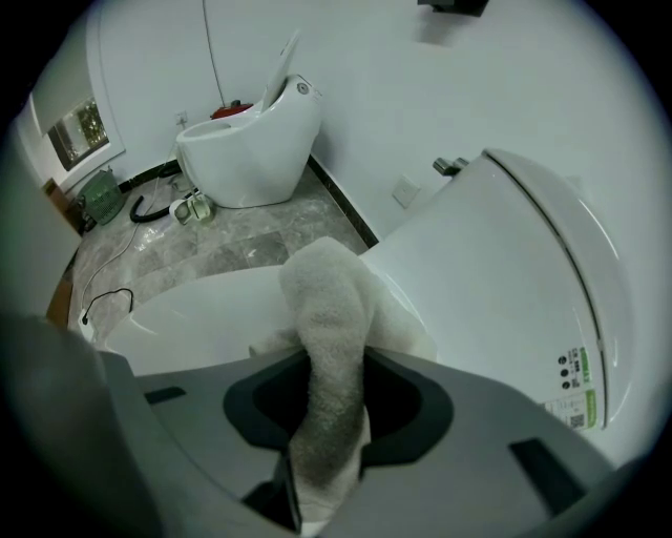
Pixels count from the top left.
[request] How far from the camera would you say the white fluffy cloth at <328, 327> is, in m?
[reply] Estimated at 0.091m.
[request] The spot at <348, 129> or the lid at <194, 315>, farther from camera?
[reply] The spot at <348, 129> is deeper.
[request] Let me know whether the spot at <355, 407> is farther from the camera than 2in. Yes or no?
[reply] yes
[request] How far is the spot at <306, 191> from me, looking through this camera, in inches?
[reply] It's 36.4in away.
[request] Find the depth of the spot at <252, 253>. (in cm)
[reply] Roughly 64.7cm.
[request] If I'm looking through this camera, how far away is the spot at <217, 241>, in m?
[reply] It's 0.627m away.
